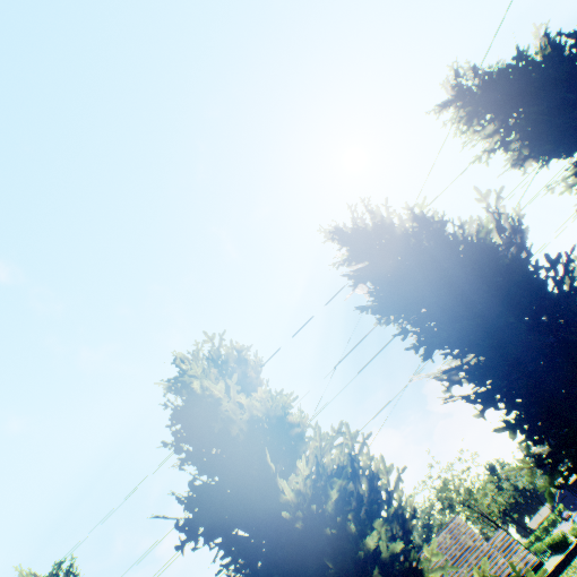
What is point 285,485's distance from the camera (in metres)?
5.36

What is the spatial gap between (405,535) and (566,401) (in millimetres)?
3490

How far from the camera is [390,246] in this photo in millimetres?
8962

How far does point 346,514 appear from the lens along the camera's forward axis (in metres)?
5.44

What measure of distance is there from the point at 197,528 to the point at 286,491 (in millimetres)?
2336

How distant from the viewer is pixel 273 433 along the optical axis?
6893 mm

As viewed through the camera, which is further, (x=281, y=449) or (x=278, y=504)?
(x=281, y=449)

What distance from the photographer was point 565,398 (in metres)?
5.42

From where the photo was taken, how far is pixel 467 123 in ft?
36.4

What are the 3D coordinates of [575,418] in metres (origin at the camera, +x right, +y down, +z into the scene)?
(3.88, 1.78, 4.84)

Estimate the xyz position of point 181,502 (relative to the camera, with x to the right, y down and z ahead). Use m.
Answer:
(-2.02, 4.06, 6.47)

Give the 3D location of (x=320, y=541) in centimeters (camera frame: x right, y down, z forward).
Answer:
(48, 384, 518)

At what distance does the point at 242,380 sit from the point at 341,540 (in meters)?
4.24

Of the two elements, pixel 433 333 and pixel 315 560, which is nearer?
pixel 315 560

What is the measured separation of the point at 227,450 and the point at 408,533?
154 inches

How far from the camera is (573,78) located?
8.34 m

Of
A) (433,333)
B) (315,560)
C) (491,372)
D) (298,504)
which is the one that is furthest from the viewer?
(433,333)

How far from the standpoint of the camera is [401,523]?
532 cm

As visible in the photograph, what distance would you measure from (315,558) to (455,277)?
484 cm

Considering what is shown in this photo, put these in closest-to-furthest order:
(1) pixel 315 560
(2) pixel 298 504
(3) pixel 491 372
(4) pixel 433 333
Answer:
(1) pixel 315 560
(2) pixel 298 504
(3) pixel 491 372
(4) pixel 433 333

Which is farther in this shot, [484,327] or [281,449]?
[281,449]

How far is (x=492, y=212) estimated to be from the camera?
22.2 feet

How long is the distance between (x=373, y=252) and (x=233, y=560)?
6.99m
